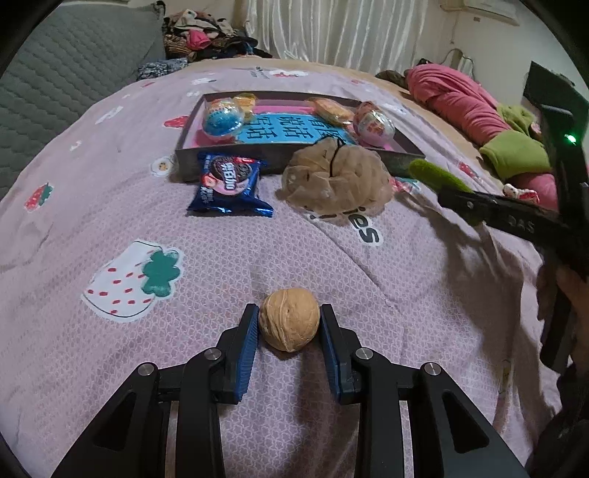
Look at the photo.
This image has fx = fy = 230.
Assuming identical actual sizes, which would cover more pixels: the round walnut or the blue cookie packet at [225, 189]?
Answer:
The round walnut.
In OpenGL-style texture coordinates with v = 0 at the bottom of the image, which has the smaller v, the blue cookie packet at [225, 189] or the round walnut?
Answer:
The round walnut.
